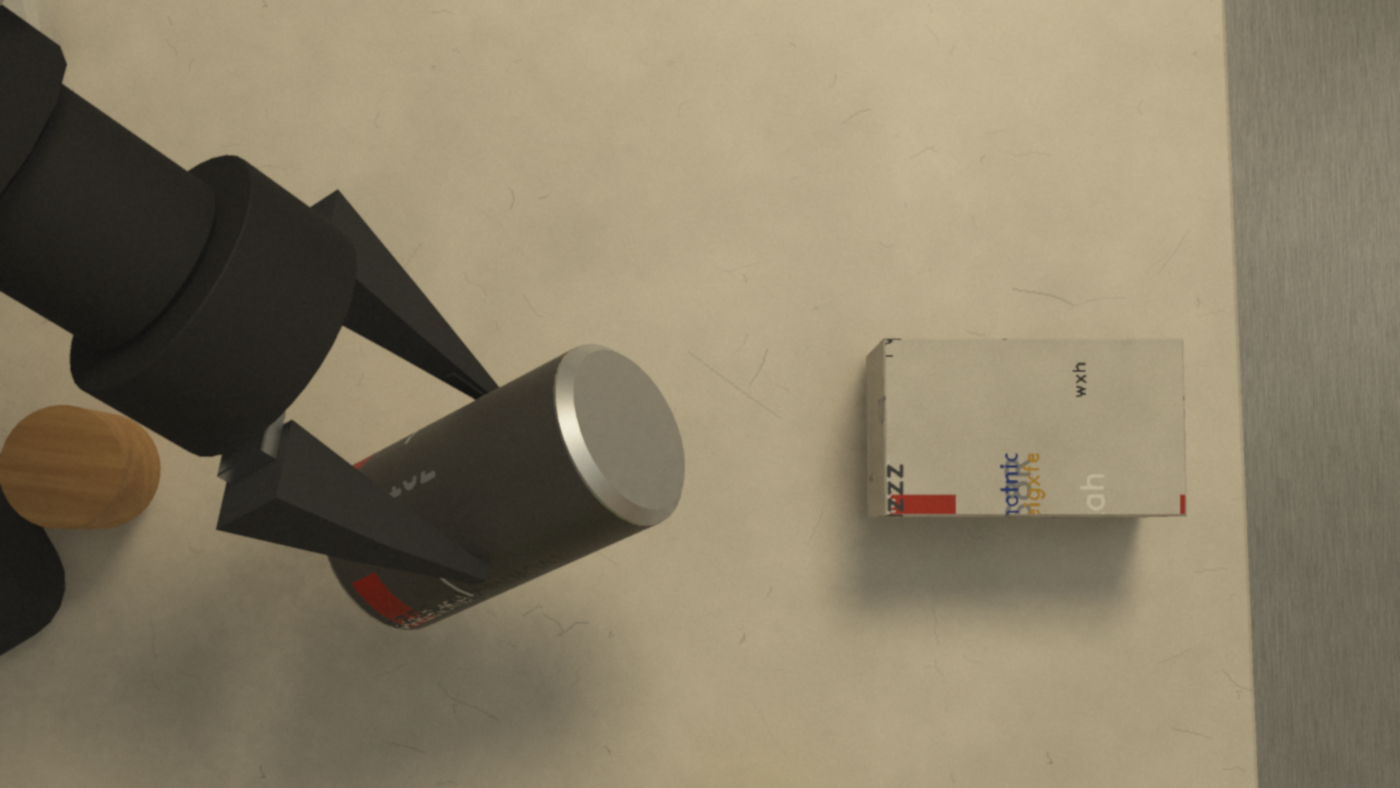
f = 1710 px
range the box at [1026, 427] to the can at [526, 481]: 22.1 centimeters
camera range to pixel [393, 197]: 75.9 centimeters
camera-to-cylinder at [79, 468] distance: 70.0 centimeters
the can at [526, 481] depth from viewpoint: 56.1 centimeters
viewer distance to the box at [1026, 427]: 67.8 centimeters
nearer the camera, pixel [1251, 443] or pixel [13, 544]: Pixel [13, 544]
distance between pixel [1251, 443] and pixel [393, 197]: 99.0 centimeters
